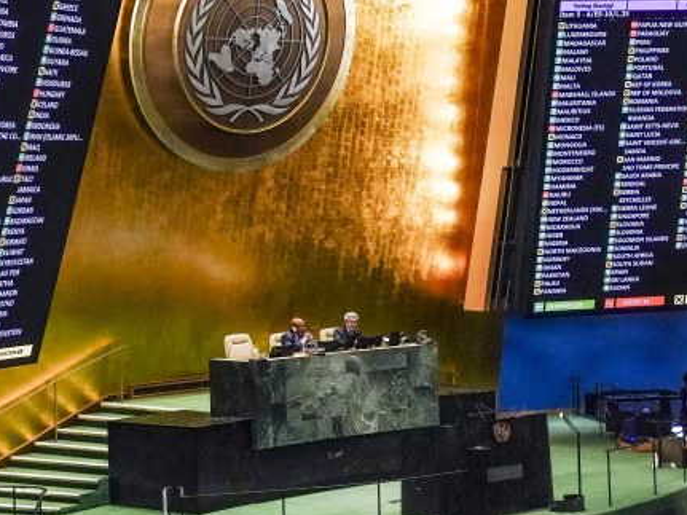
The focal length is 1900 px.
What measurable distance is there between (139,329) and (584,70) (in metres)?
6.00

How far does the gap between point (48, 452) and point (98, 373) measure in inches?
45.2

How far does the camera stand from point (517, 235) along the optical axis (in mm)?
20731

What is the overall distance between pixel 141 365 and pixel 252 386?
10.3 feet

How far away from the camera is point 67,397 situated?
21.3 m

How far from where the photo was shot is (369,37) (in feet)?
74.2

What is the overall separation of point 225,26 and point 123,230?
2560 millimetres

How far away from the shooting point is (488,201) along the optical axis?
21571 millimetres

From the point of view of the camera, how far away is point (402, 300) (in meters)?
23.7

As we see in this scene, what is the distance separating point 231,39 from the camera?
21.5 m

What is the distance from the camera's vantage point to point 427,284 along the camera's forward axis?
23.9 meters

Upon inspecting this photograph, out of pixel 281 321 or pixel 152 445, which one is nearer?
pixel 152 445

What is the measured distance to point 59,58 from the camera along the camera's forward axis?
659 inches

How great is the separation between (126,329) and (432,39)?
514 cm

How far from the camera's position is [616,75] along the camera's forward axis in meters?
19.7

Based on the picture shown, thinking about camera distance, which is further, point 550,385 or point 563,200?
point 550,385

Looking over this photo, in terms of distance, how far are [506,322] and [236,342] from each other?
17.9 feet

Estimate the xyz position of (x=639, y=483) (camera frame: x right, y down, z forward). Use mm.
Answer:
(3249, 2480, 20677)

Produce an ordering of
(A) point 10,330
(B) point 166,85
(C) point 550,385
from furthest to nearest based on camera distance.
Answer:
(C) point 550,385
(B) point 166,85
(A) point 10,330

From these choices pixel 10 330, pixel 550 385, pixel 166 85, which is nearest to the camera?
pixel 10 330

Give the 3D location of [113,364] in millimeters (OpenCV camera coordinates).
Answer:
(-2606, 1213, 21585)

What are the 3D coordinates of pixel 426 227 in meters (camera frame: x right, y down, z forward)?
(1.03, -0.38, 23.66)
